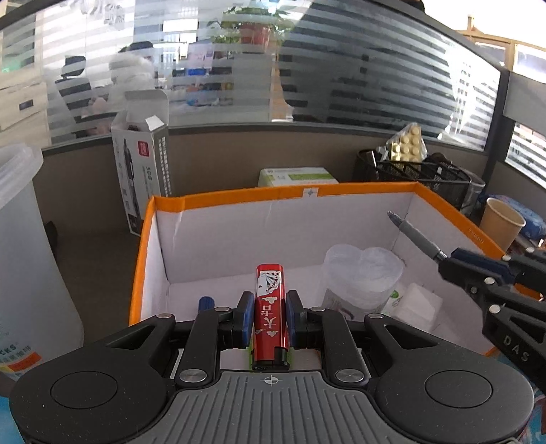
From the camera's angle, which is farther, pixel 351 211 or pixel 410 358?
pixel 351 211

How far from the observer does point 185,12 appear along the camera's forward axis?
0.736 ft

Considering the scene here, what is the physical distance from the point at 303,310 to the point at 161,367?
0.060 metres

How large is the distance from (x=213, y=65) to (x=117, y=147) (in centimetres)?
14.6

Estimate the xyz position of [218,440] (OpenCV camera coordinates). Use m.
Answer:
(-0.011, 0.043, 0.039)

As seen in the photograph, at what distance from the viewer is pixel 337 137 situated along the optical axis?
1.172ft

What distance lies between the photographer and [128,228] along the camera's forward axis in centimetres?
33.4

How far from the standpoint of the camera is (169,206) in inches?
8.23

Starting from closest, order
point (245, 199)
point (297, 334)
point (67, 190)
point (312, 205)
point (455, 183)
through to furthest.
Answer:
point (297, 334), point (245, 199), point (312, 205), point (67, 190), point (455, 183)

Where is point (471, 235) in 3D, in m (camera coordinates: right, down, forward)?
(0.196, 0.011, 0.210)

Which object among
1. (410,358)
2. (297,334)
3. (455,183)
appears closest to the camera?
(410,358)

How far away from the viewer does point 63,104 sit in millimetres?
234

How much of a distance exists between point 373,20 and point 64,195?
1.602ft

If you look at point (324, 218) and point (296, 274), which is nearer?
point (324, 218)

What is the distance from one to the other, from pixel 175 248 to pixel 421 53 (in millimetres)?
441

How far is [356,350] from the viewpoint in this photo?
6.9 centimetres

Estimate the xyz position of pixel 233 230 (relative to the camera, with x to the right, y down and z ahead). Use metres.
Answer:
(-0.036, 0.008, 0.240)

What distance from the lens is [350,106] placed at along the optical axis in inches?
13.50

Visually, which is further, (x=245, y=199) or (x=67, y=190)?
(x=67, y=190)

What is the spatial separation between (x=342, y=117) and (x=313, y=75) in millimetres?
75

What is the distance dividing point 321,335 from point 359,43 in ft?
1.188

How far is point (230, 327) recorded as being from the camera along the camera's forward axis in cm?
9.2

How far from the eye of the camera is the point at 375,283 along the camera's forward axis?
174 millimetres
